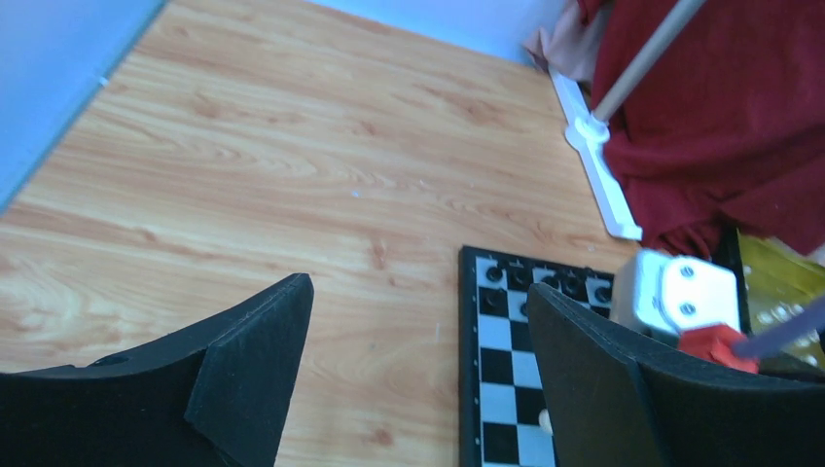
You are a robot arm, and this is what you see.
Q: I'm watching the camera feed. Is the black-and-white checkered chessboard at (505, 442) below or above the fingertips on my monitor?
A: The black-and-white checkered chessboard at (505, 442) appears below the fingertips in the picture.
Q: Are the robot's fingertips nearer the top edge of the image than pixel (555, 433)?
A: Yes.
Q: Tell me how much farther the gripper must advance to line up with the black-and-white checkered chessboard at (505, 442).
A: Close to 12 mm.
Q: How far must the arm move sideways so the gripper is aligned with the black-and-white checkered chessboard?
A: My estimate is 71 mm to the right.
